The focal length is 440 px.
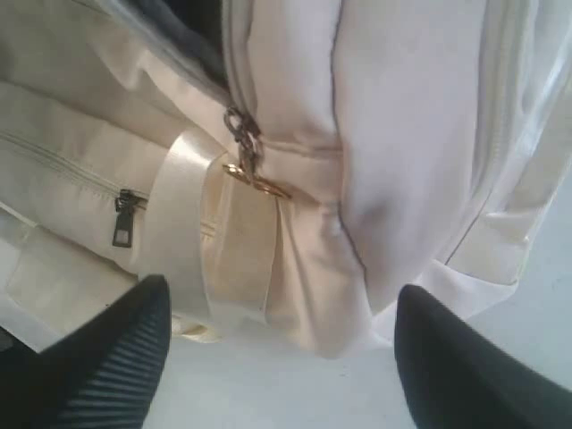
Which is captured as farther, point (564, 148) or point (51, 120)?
point (51, 120)

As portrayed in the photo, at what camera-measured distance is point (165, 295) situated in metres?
0.11

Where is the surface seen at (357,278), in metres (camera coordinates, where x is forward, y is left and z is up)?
(0.174, -0.029, -0.033)

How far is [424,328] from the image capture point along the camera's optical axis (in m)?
0.10

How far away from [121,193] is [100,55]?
0.321 ft

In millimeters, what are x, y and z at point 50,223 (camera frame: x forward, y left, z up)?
(282, 149, -18)

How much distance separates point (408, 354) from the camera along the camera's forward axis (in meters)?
0.11

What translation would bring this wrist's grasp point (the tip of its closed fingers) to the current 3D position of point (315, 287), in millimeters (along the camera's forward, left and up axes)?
(66, -13, -7)

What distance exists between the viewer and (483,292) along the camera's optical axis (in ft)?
0.82

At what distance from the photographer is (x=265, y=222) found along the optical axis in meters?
0.22

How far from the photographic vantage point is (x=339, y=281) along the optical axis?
177 mm

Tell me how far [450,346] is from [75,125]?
0.26m

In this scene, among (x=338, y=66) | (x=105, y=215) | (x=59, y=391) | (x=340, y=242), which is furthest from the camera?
(x=105, y=215)

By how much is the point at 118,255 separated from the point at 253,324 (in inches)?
3.90

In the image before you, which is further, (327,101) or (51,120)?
(51,120)

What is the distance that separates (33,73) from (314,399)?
280 mm

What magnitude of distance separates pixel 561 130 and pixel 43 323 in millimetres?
340

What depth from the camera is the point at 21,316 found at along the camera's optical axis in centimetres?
31.0

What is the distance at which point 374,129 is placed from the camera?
0.14m

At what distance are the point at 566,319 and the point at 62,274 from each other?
1.036ft

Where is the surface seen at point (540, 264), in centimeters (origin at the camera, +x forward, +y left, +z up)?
(26.0, -14.9, -4.0)

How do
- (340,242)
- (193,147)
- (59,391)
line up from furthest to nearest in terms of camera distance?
(193,147), (340,242), (59,391)

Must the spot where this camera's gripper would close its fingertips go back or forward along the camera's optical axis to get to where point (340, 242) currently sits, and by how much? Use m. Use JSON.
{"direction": "forward", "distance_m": 0.045}

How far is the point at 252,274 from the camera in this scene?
222 millimetres

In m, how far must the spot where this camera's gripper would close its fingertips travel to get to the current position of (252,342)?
0.19

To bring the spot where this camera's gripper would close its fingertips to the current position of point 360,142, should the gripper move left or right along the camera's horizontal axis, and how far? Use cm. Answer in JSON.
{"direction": "right", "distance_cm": 2.4}
